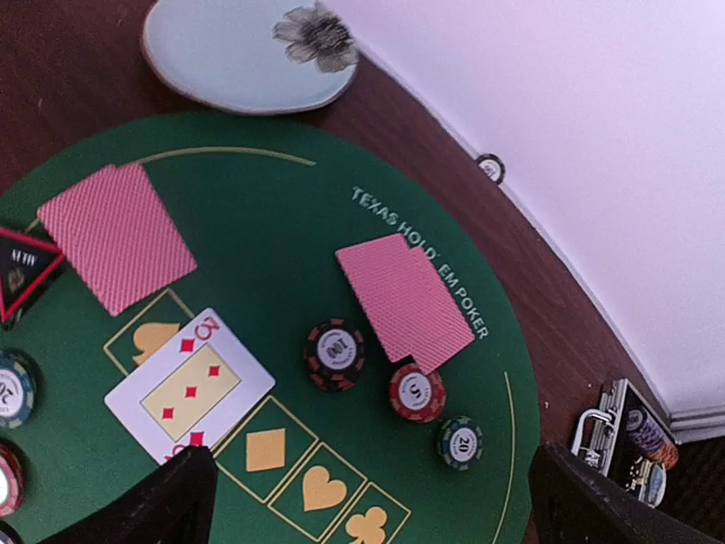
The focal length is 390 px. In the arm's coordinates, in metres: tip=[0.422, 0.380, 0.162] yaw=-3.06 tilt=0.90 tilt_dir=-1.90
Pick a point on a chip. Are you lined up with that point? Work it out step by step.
Chip: pixel (419, 396)
Where the gripper would land if it went straight down: (266, 441)
Offset right in the picture: about 0.102 m
Offset up in the picture: about 0.031 m
Picture right, in the arm's axes = (cos(yaw), sin(yaw)) = (cos(-3.06), sin(-3.06)) = (-0.997, -0.082)
Picture up, in the arm's axes = (-sin(yaw), cos(yaw)) = (0.082, -0.997)
Move = offset right * picture right + offset up * picture up = 0.102 * (-0.997, -0.082) + 0.031 * (0.082, -0.997) = (-0.099, -0.039) m
Target = tip + move = (0.422, 0.380) + (-0.099, -0.039) = (0.323, 0.341) m
Distance to move = sqrt((-0.099)^2 + (-0.039)^2) = 0.106 m
Lined up (within 0.02 m)? 0.106 >= 0.02, so no
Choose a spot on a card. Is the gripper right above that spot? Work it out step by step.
Card: pixel (197, 385)
Where the gripper would land if it went straight down: (266, 441)
Offset right in the picture: about -0.044 m
Offset up in the picture: about 0.031 m
Picture right, in the arm's axes = (cos(yaw), sin(yaw)) = (cos(-3.06), sin(-3.06)) = (-0.997, -0.082)
Picture up, in the arm's axes = (-sin(yaw), cos(yaw)) = (0.082, -0.997)
Move = offset right * picture right + offset up * picture up = -0.044 * (-0.997, -0.082) + 0.031 * (0.082, -0.997) = (0.046, -0.027) m
Target = tip + move = (0.422, 0.380) + (0.046, -0.027) = (0.468, 0.353) m
Distance to move = sqrt(0.046^2 + (-0.027)^2) = 0.053 m
Lined up (within 0.02 m)? 0.053 >= 0.02, so no
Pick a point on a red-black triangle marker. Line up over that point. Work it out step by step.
Red-black triangle marker: pixel (39, 263)
Where the gripper would land if it went straight down: (266, 441)
Offset right in the picture: about -0.154 m
Offset up in the picture: about 0.085 m
Picture right, in the arm's axes = (cos(yaw), sin(yaw)) = (cos(-3.06), sin(-3.06)) = (-0.997, -0.082)
Picture up, in the arm's axes = (-sin(yaw), cos(yaw)) = (0.082, -0.997)
Move = offset right * picture right + offset up * picture up = -0.154 * (-0.997, -0.082) + 0.085 * (0.082, -0.997) = (0.161, -0.072) m
Target = tip + move = (0.422, 0.380) + (0.161, -0.072) = (0.583, 0.308) m
Distance to move = sqrt(0.161^2 + (-0.072)^2) = 0.176 m
Lined up before moving (within 0.02 m)? 0.176 >= 0.02, so no
